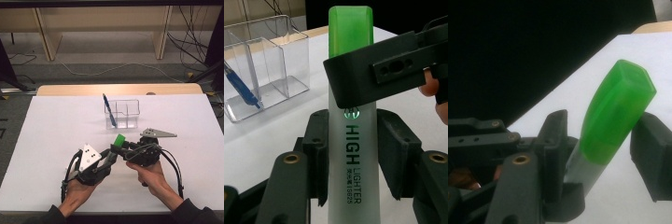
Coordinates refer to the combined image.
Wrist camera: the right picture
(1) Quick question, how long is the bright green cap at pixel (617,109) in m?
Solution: 0.043
